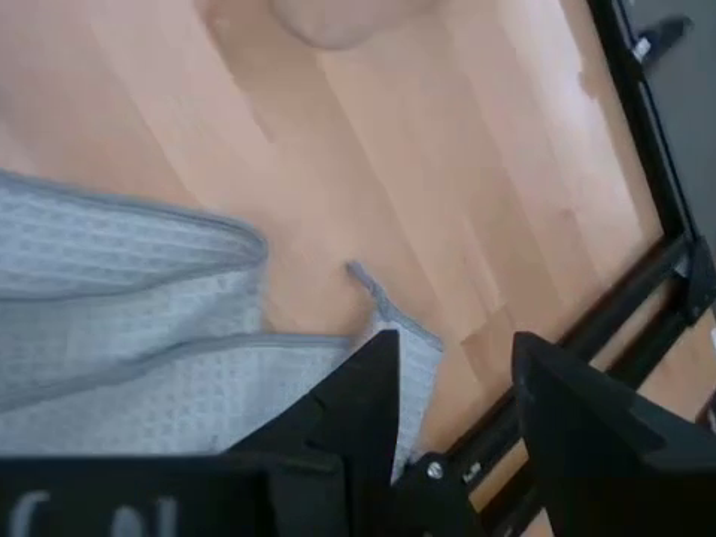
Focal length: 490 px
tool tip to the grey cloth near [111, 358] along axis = 2.8 inches
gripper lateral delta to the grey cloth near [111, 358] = Left by 5.3 inches
